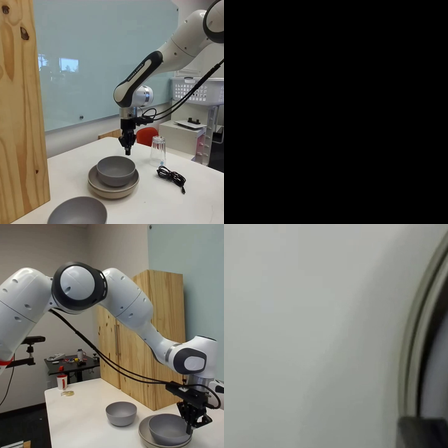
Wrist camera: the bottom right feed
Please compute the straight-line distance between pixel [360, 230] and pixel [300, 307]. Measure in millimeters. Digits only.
43
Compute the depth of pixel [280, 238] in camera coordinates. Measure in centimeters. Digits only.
24.9
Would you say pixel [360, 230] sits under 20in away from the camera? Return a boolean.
True
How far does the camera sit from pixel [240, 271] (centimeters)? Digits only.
24.8
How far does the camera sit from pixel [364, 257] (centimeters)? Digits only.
25.6
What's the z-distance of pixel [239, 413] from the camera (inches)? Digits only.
10.1
